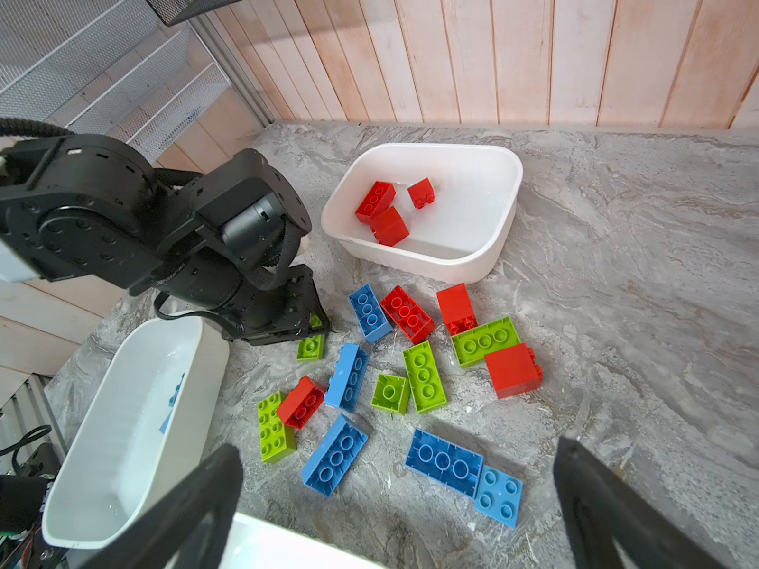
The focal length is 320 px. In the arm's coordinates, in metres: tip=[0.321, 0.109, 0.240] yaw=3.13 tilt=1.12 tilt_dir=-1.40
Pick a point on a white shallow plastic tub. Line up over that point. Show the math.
White shallow plastic tub: pixel (451, 266)
Where the gripper would land: (483, 496)
Gap right in the image: about 0.005 m (as if seen from straight overhead; perspective puts the point's pixel left of the landing spot)
Gap up in the image: about 0.185 m
Image right, in the arm's axes = (cos(yaw), sin(yaw)) = (cos(3.13), sin(3.13)) = (-1.000, 0.012)
Image up, in the arm's axes = (-sin(yaw), cos(yaw)) = (-0.012, -1.000)
Move = gap right * image right + gap up * image up = 0.005 * (-1.000, 0.012) + 0.185 * (-0.012, -1.000) = (-0.007, -0.185) m
Goal = tip + move = (0.321, 0.109) + (-0.007, -0.185) = (0.314, -0.076) m
Distance to move = sqrt((-0.007)^2 + (-0.185)^2) = 0.185 m
Lined up to begin with (within 0.02 m)? 0.185 >= 0.02, so no
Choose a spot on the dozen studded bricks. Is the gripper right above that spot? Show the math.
Dozen studded bricks: pixel (424, 369)
Where the gripper would land: (483, 496)
Gap right in the image: about -0.043 m
Gap up in the image: about 0.107 m
Image right, in the arm's axes = (cos(yaw), sin(yaw)) = (cos(3.13), sin(3.13)) = (-1.000, 0.012)
Image up, in the arm's axes = (-sin(yaw), cos(yaw)) = (-0.012, -1.000)
Move = gap right * image right + gap up * image up = -0.043 * (-1.000, 0.012) + 0.107 * (-0.012, -1.000) = (0.042, -0.108) m
Goal = tip + move = (0.321, 0.109) + (0.042, -0.108) = (0.363, 0.001) m
Distance to move = sqrt(0.042^2 + (-0.108)^2) = 0.116 m
Lined up (within 0.02 m)? 0.116 >= 0.02, so no
